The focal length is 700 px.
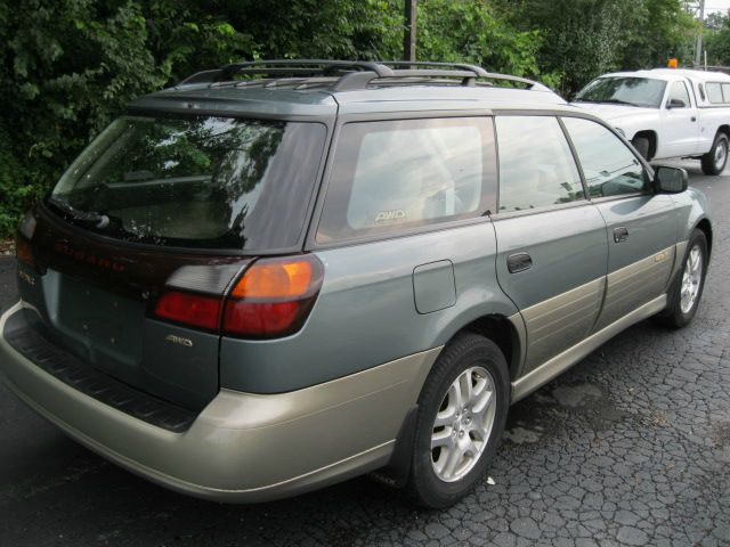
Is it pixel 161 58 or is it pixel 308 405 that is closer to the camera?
pixel 308 405

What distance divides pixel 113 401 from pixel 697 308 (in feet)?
14.8

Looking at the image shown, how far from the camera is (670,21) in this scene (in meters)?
20.0

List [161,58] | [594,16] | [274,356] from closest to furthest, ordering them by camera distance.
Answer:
[274,356] < [161,58] < [594,16]

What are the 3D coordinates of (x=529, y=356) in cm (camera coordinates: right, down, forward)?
(77, 39, 329)

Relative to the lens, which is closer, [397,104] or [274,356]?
[274,356]

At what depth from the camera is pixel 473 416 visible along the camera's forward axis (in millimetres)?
2996

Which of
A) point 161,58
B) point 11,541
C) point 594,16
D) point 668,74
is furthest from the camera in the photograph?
point 594,16

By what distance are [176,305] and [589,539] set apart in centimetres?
183

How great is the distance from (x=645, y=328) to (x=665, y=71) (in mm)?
9346

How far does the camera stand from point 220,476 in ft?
7.23

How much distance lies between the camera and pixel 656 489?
3109 millimetres

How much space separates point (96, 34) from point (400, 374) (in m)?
5.86

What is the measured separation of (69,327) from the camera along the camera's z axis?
2.72 m

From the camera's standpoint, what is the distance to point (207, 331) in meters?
2.24

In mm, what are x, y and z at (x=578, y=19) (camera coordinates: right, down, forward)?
(5035, -5975, 16500)

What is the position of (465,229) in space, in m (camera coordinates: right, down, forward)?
(0.41, -0.18, 2.87)

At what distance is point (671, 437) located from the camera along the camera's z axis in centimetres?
358

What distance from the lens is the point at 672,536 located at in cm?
279

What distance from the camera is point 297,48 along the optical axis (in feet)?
29.1

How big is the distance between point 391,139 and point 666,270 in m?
2.60

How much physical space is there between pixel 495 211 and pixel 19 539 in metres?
2.32

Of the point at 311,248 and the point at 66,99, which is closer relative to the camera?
the point at 311,248
